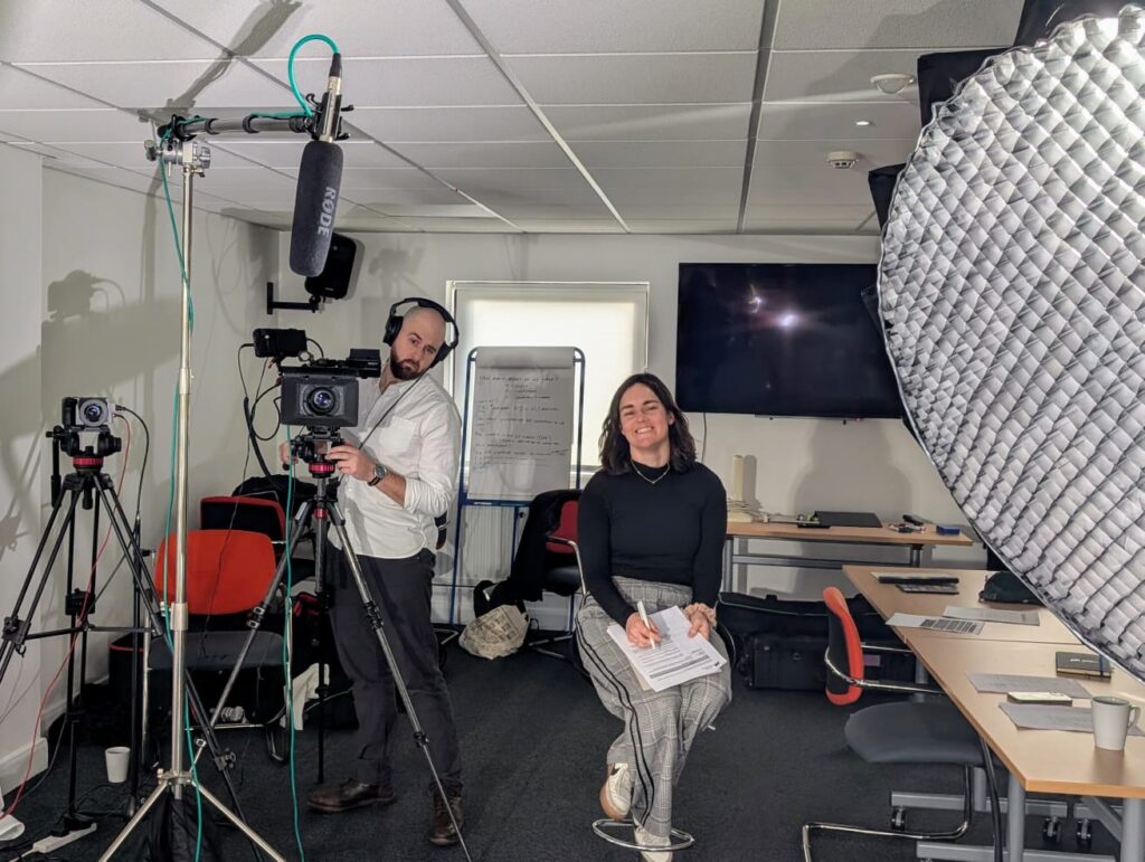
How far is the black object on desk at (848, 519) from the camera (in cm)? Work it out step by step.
Opposite edges: (817, 518), (880, 520)
True span ≈ 33.3 cm
Span in pixels = √((880 − 817)² + (520 − 518)²) = 63 px
Focal length ≈ 1000 px
Depth = focal length × true span ÷ span in pixels = 1000 × 33.3 ÷ 63 = 528.6 cm
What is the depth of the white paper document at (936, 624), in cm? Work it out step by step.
Opposite edges: (889, 618), (982, 629)
True span ≈ 28.7 cm
Span in pixels = √((982 − 889)² + (629 − 618)²) = 94 px
Depth = focal length × true span ÷ span in pixels = 1000 × 28.7 ÷ 94 = 305.3 cm
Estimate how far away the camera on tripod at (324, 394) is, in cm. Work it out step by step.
Opposite edges: (279, 376), (379, 376)
True span ≈ 26.7 cm
Span in pixels = 379 − 279 = 100 px
Depth = focal length × true span ÷ span in pixels = 1000 × 26.7 ÷ 100 = 267.0 cm
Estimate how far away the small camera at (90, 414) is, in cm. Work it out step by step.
Opposite edges: (61, 414), (112, 414)
True span ≈ 15.0 cm
Span in pixels = 112 − 61 = 51 px
Depth = focal length × true span ÷ span in pixels = 1000 × 15.0 ÷ 51 = 294.1 cm
